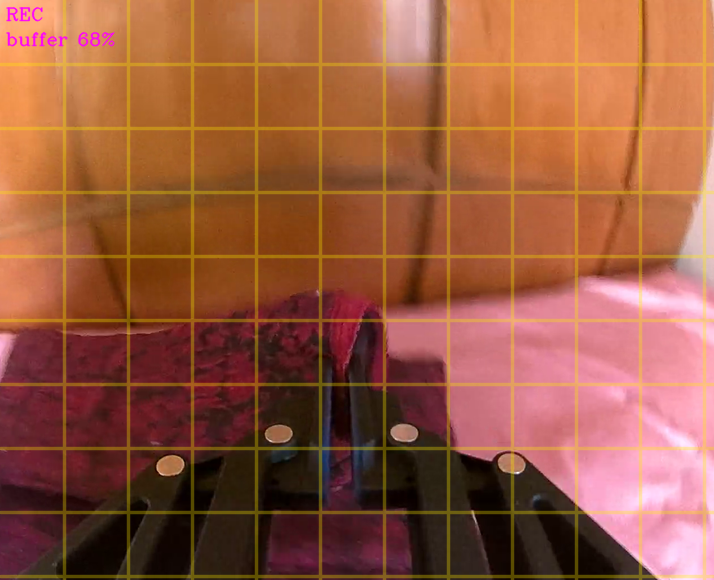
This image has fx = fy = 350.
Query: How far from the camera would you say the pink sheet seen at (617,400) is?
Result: Approximately 0.287 m
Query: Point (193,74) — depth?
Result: Approximately 0.268 m
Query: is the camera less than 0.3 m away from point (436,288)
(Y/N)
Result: N
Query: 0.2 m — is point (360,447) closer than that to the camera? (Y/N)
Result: Y
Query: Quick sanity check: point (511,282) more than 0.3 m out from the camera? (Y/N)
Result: Y
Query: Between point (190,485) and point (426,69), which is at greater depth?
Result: Point (426,69)
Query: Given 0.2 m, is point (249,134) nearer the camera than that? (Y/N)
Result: N
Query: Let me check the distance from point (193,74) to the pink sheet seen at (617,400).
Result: Approximately 0.560 m
